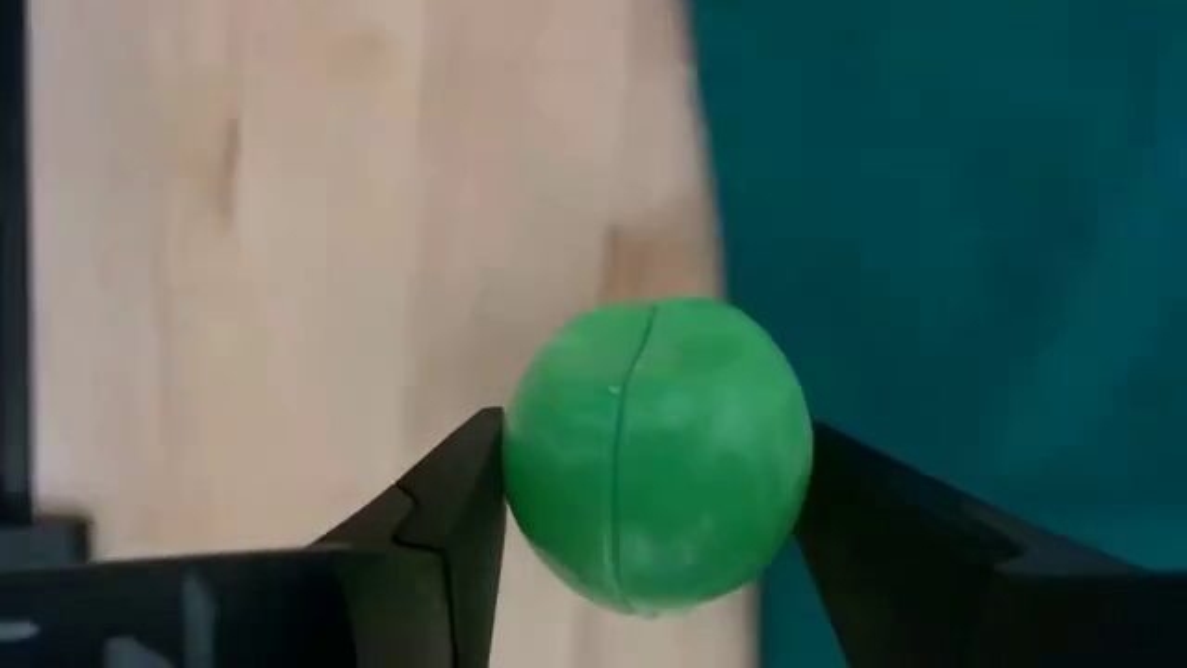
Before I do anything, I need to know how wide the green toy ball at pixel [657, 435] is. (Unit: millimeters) 44 mm or so.
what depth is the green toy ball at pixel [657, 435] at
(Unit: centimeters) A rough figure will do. It's roughly 8 cm from the lens.
